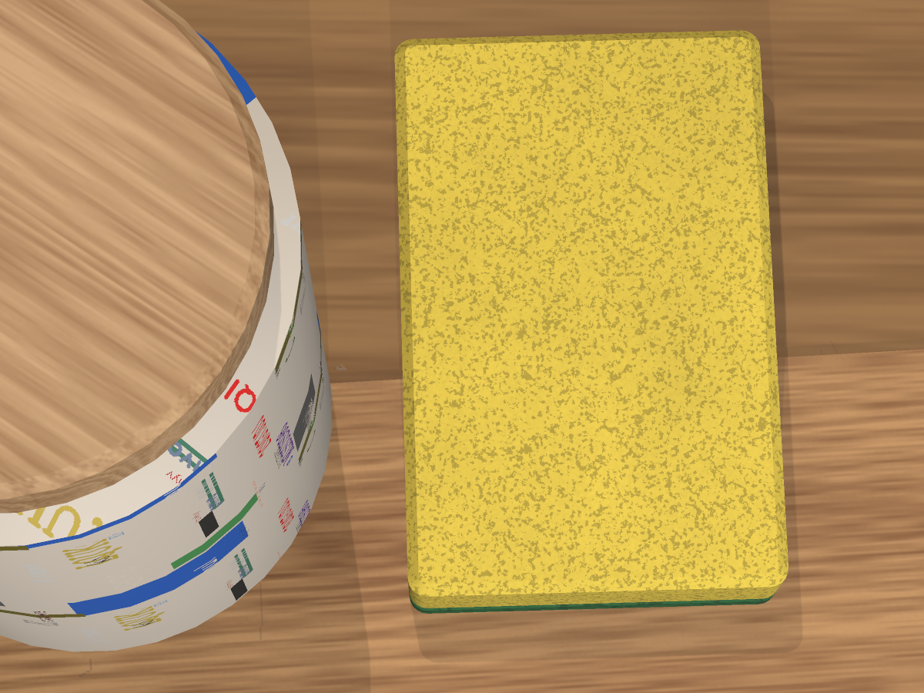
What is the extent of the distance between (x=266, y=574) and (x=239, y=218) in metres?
0.148

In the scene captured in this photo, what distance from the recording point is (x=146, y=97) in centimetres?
42.8

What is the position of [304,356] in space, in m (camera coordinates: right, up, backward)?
(-0.025, -0.002, -0.473)

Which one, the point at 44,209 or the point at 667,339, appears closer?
the point at 44,209

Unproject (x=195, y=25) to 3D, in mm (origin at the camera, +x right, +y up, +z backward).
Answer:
(-52, 63, -585)

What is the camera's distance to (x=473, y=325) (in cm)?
54.4

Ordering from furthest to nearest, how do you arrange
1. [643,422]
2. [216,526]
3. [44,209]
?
[643,422], [216,526], [44,209]

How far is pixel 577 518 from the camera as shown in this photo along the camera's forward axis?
53.6cm

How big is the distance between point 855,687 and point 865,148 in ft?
0.346

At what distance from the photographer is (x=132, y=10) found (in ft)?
1.415

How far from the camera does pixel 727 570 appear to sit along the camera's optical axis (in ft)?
1.752

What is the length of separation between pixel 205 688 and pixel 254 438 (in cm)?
11.2

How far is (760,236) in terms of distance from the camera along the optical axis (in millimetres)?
548

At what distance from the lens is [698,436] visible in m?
0.540

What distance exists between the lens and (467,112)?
21.80 inches

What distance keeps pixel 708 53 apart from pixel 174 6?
0.108 metres

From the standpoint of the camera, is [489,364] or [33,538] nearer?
[33,538]
